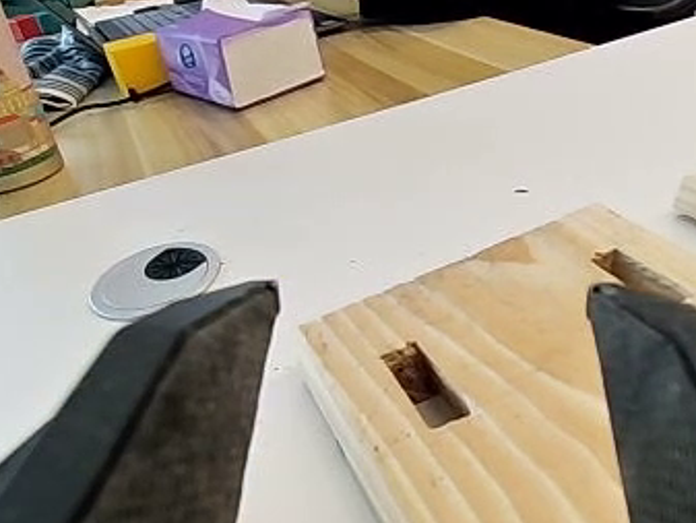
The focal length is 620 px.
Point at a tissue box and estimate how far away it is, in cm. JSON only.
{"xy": [238, 56], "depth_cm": 51.5}
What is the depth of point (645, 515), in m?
0.079
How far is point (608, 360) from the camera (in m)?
0.091
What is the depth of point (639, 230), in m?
0.245
